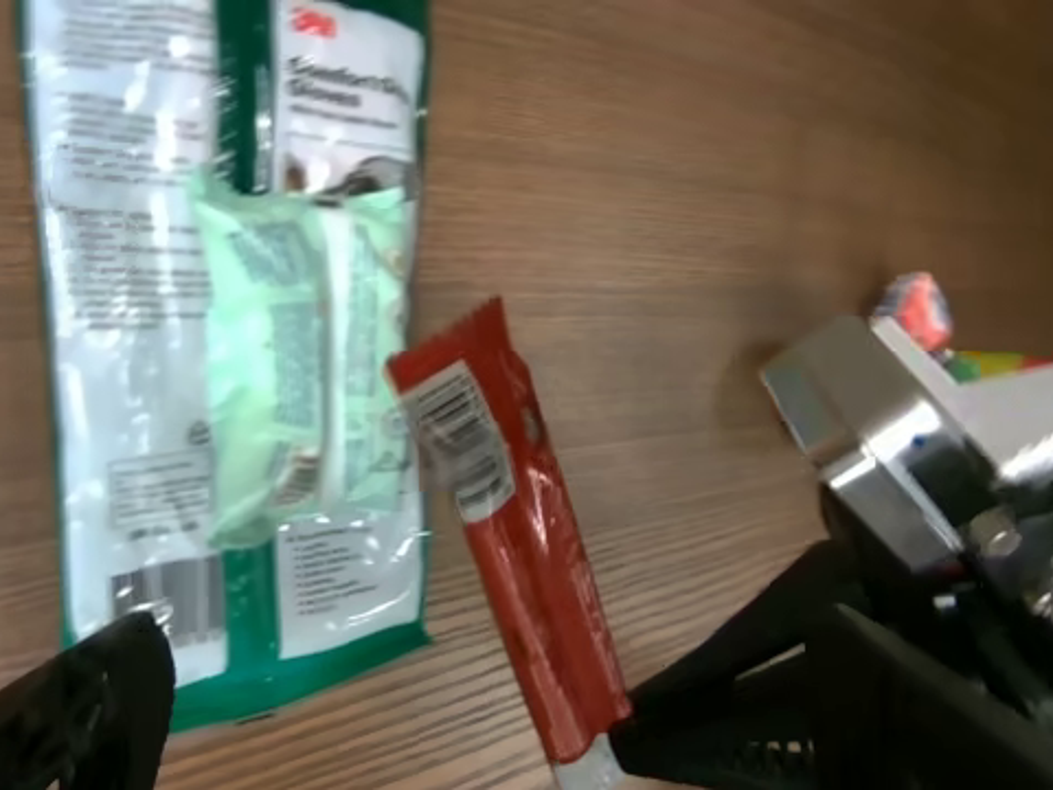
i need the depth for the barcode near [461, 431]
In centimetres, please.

Around 15.2 centimetres.

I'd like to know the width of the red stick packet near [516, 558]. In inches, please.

I'd put it at 1.0 inches.

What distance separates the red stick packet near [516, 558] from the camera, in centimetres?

Estimated at 16.4 centimetres.

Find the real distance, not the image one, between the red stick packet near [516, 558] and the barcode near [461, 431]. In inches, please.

~1.3 inches

